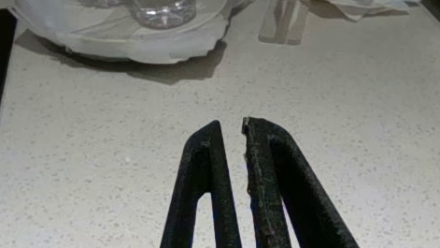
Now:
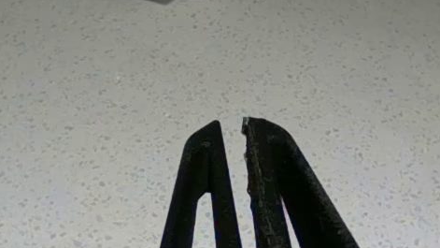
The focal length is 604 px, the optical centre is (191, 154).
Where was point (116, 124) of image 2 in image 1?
[128, 178]
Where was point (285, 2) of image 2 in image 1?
[274, 82]
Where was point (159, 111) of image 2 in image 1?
[165, 167]
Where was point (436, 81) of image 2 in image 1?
[405, 143]
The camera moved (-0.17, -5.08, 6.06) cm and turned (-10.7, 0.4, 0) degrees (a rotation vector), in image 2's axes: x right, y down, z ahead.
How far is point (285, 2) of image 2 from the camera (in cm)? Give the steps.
In image 1: (274, 82)
Lens distortion: small
With the camera's turn undone = (274, 82) rotated by (10.7, -0.4, 0) degrees = (273, -36)
Shift in y = -36 - 2 = -38 px
Pixels from centre = -36 - 154 = -190 px
Depth = (focal length * move down - pixels from centre * move ahead) / shift = (604 * (-5.08) - (-190) * 6.06) / (-38) = (-3068.32 - (-1151.4)) / (-38) = -1916.92 / (-38) = 50.4 cm
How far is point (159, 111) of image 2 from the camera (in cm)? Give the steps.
In image 1: (165, 167)
Lens distortion: small
With the camera's turn undone = (165, 167) rotated by (10.7, -0.4, 0) degrees = (160, 53)
Shift in y = 53 - 111 = -58 px
Pixels from centre = 53 - 154 = -101 px
Depth = (focal length * move down - pixels from centre * move ahead) / shift = (604 * (-5.08) - (-101) * 6.06) / (-58) = (-3068.32 - (-612.06)) / (-58) = -2456.26 / (-58) = 42.3 cm
